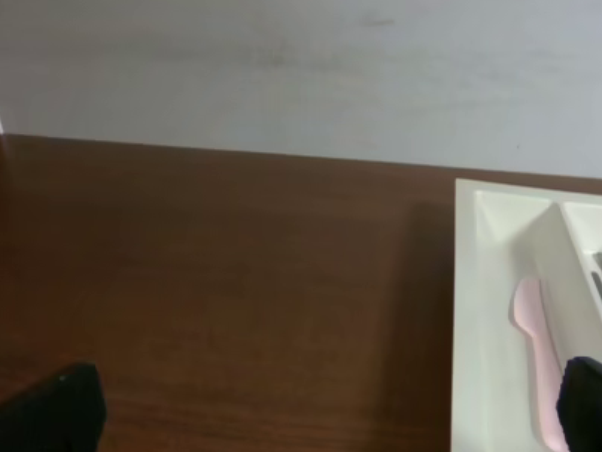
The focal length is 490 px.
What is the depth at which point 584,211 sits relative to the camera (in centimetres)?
41.6

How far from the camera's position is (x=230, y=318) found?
0.364m

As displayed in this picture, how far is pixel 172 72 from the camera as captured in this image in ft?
2.022

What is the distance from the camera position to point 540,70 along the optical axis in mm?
525

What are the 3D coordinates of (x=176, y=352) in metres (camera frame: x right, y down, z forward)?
(-0.083, 0.085, 0.336)

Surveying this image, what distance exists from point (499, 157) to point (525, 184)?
4.8 cm

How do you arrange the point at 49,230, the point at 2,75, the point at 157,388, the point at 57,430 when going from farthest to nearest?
1. the point at 2,75
2. the point at 49,230
3. the point at 157,388
4. the point at 57,430

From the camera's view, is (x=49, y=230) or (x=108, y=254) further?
(x=49, y=230)

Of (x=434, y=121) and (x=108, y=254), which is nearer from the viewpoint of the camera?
(x=108, y=254)

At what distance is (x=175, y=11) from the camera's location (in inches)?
22.73

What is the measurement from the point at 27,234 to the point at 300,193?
27.0 cm

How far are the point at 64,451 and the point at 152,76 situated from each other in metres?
0.603

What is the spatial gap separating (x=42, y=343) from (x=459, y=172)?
1.542 ft

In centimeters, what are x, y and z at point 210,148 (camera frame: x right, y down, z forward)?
(-12.0, -10.5, 65.9)

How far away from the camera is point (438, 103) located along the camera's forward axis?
0.567 m

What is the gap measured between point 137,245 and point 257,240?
0.108 m

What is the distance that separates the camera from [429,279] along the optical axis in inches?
15.77

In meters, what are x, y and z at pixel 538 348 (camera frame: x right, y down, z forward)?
(0.167, 0.086, 0.330)

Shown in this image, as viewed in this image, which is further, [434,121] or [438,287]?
[434,121]

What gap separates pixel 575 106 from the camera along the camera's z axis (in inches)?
21.13

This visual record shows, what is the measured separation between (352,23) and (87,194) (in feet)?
1.154

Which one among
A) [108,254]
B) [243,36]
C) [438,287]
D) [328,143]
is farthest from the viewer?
[328,143]

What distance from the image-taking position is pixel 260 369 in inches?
12.65
